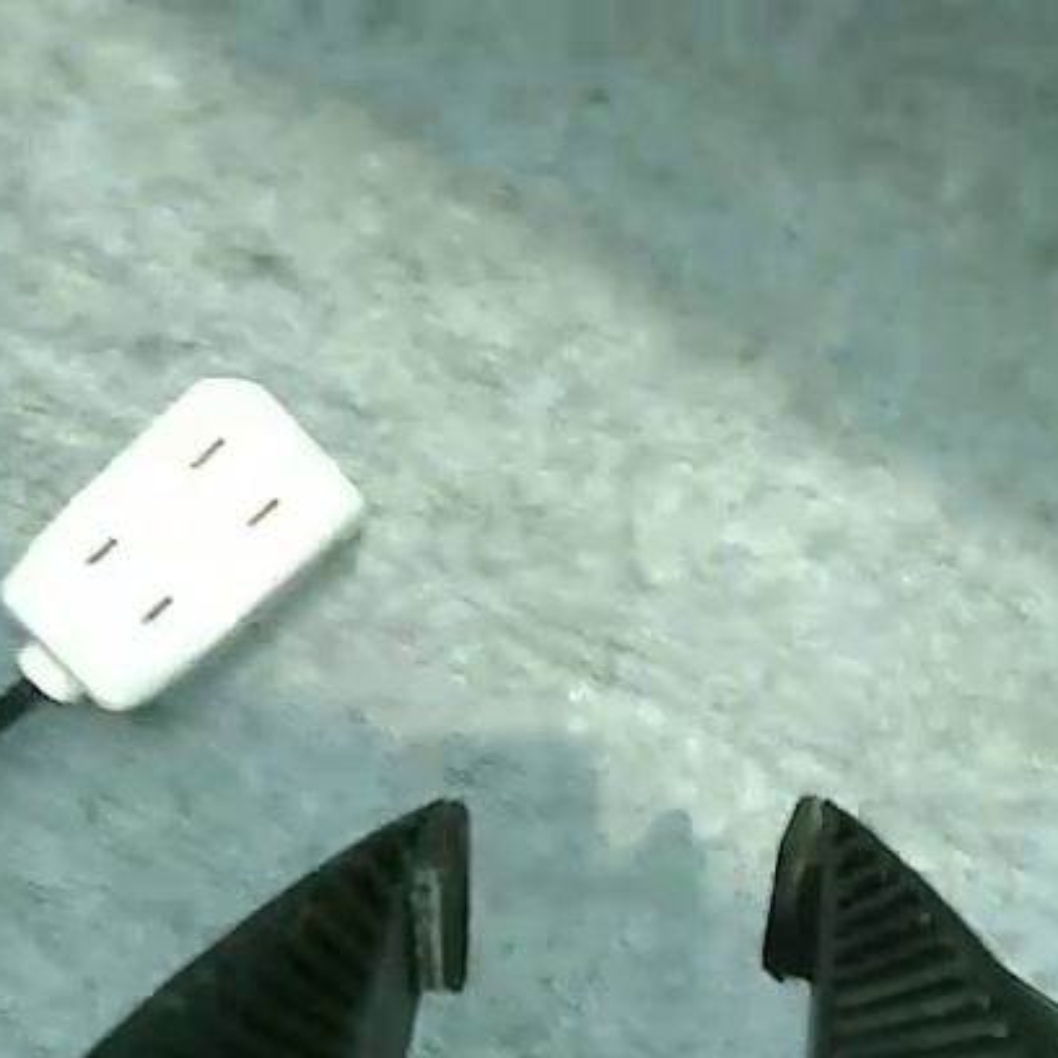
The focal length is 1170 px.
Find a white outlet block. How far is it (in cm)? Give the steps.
Position in the image: (182, 540)
Endpoints: (98, 472), (235, 632)
Apparent span = √((235 - 98)² + (632 - 472)²) = 211 px
True span ≈ 3.0 cm
Depth = focal length × true span / apparent span = 1170 × 3.0 / 211 = 16.6 cm
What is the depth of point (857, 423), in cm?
19.9
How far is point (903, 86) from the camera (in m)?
0.183
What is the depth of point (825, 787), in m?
0.220
